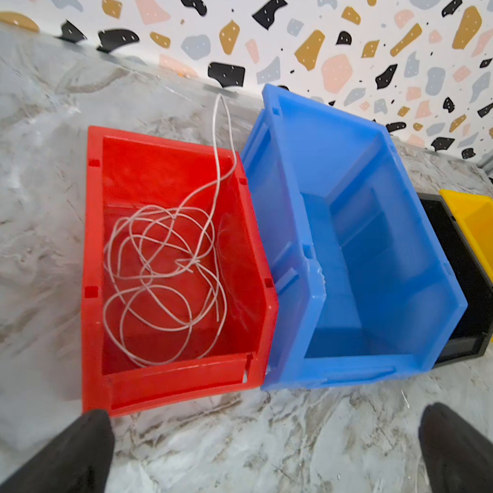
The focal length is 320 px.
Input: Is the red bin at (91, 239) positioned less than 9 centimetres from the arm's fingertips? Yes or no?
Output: no
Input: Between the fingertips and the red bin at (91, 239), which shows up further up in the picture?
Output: the red bin at (91, 239)
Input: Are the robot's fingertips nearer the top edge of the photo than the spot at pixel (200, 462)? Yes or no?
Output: yes
